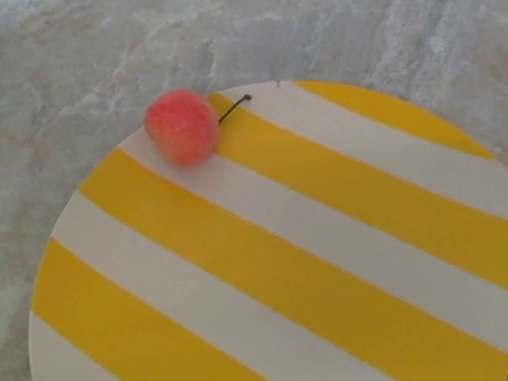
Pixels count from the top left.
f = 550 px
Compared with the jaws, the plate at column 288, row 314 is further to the right in the image.
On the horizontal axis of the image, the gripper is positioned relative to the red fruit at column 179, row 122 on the right.
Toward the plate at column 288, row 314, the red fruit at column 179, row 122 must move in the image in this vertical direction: down.
